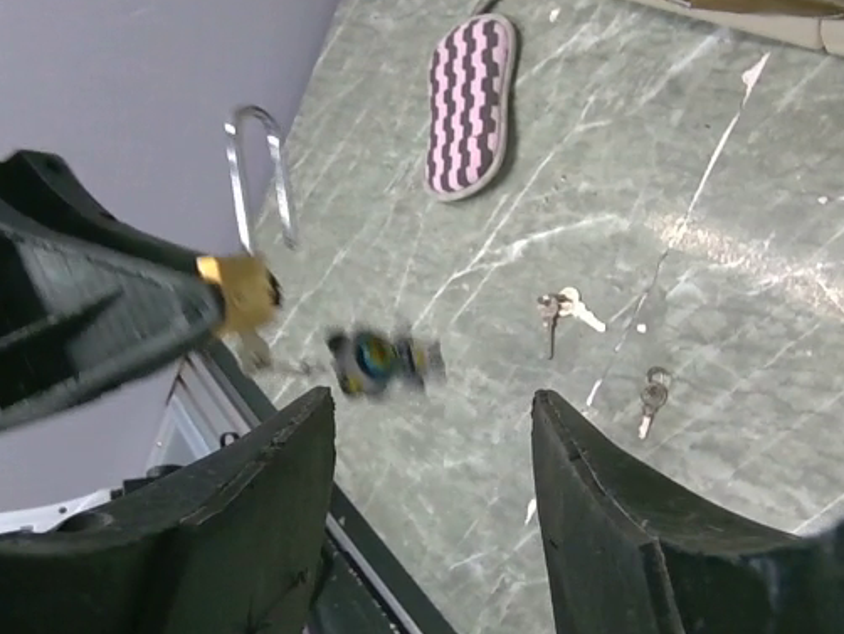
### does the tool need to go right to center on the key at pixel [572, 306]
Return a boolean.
true

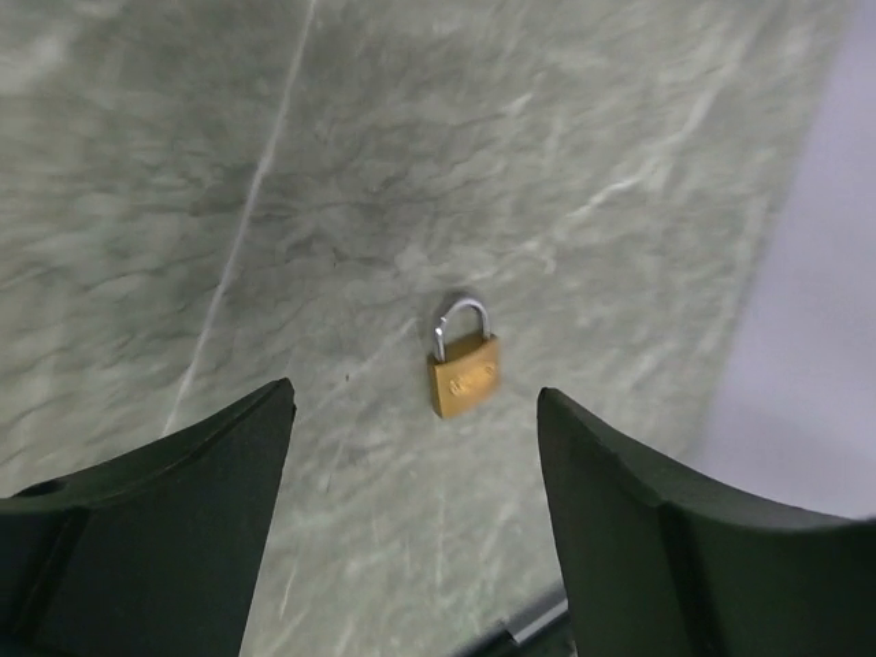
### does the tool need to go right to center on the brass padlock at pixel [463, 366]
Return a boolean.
true

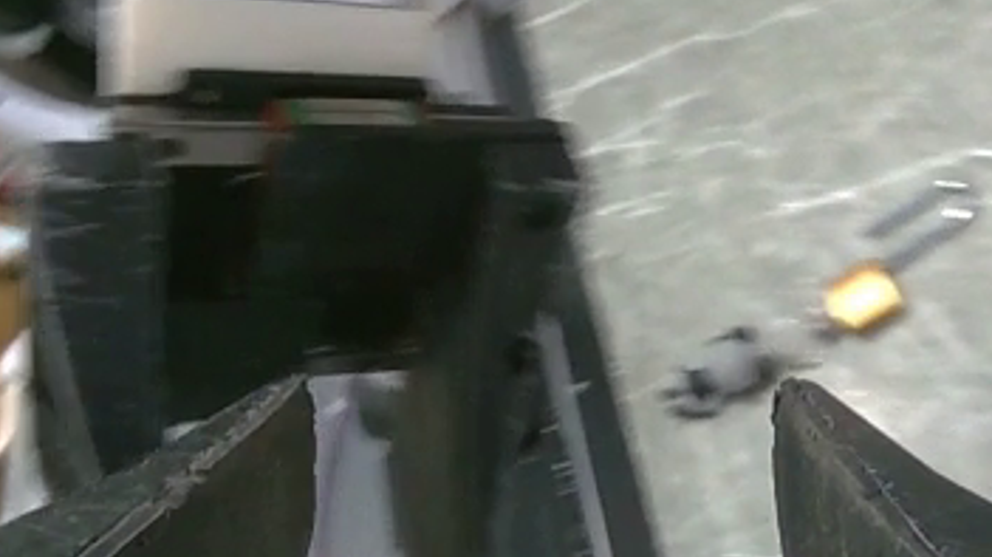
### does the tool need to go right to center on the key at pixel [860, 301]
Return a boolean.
true

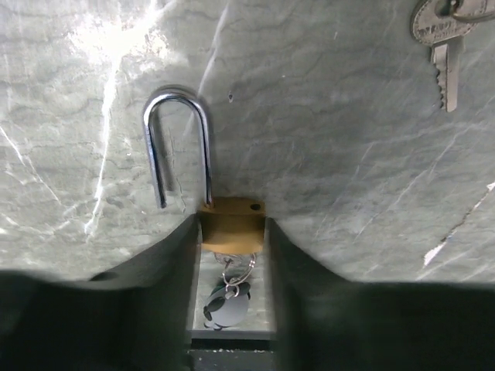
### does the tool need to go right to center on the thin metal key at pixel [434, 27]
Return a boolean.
true

